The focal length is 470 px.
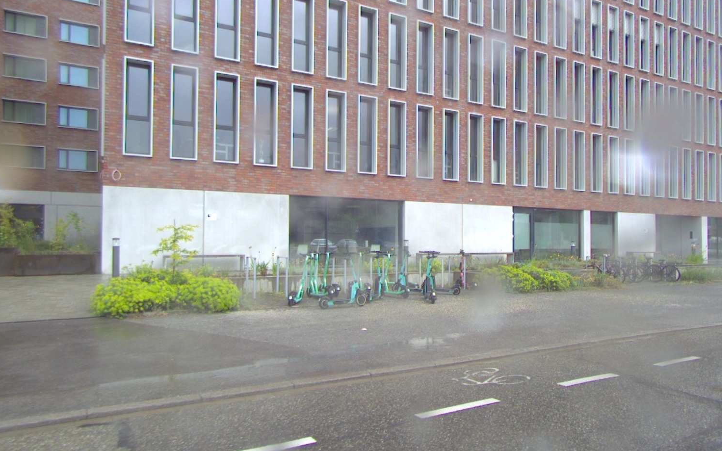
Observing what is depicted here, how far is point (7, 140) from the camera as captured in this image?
39.6 m

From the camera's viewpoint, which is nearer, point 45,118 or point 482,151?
point 482,151

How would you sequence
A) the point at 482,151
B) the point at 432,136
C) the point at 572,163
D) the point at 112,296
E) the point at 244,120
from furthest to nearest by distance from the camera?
the point at 572,163, the point at 482,151, the point at 432,136, the point at 244,120, the point at 112,296

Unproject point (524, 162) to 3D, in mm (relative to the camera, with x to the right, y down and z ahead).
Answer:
(7708, -2832, 22361)

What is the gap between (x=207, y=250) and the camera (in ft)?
50.0

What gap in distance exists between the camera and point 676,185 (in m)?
28.2

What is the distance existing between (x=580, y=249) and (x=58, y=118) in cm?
3570

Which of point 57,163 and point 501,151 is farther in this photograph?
point 57,163

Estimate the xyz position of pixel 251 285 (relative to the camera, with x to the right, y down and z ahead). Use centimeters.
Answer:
(-280, 146, 1213)

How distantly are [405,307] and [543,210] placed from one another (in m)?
18.9

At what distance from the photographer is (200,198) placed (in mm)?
15673

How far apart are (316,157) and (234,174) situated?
308cm

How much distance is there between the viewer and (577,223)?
961 inches

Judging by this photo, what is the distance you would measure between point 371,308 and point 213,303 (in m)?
3.26

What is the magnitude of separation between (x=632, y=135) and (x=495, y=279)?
675 inches

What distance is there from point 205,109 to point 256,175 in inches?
104

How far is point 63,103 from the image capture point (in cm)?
3469

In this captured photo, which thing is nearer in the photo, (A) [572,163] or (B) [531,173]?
(B) [531,173]

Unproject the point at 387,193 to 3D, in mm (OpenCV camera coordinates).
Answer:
(1089, -1220, 18958)

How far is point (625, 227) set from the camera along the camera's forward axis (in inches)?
1019

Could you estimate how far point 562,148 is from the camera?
77.5ft

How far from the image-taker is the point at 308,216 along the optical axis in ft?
77.4

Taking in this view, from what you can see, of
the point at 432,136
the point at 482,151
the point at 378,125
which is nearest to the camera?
the point at 378,125
